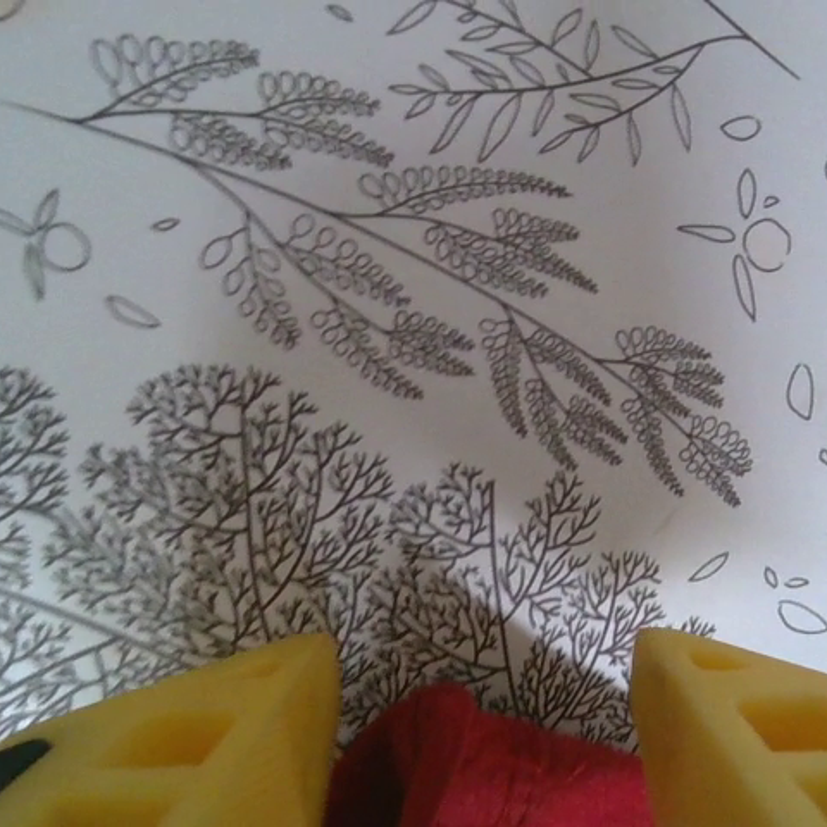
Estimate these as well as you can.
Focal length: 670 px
To line the hand up with the red cloth at (441,762), how far left or right, and how far up or down?
=> 6 millimetres left, 9 millimetres down
camera to the red cloth at (441,762) distance pls
=> 89 millimetres
